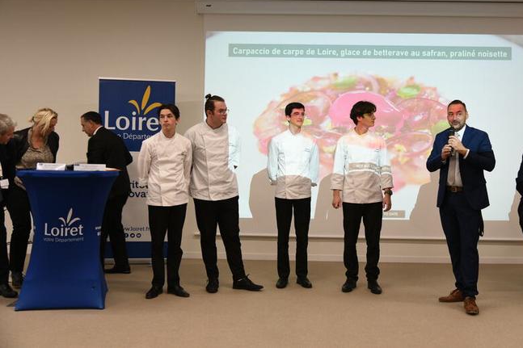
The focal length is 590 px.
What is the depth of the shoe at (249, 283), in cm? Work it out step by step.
Edge pixels: (232, 283), (263, 287)
Real size across the view ~ 28.9 cm
Apparent size = sqrt((263 - 232)**2 + (287 - 283)**2) = 31 px
Depth = focal length * real size / apparent size = 590 * 28.9 / 31 = 550.0 cm
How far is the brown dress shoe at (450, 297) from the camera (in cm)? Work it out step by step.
Edge pixels: (438, 298), (464, 296)
Real size across the view ~ 22.9 cm
Apparent size = sqrt((464 - 438)**2 + (298 - 296)**2) = 26 px
Depth = focal length * real size / apparent size = 590 * 22.9 / 26 = 519.7 cm
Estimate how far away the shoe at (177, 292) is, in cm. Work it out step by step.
Edge pixels: (166, 289), (189, 294)
Real size across the view ~ 21.0 cm
Apparent size = sqrt((189 - 166)**2 + (294 - 289)**2) = 24 px
Depth = focal length * real size / apparent size = 590 * 21.0 / 24 = 516.2 cm
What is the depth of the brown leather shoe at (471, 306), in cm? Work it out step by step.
Edge pixels: (471, 297), (471, 315)
Real size across the view ~ 14.6 cm
Apparent size = 315 - 297 = 18 px
Depth = focal length * real size / apparent size = 590 * 14.6 / 18 = 478.6 cm
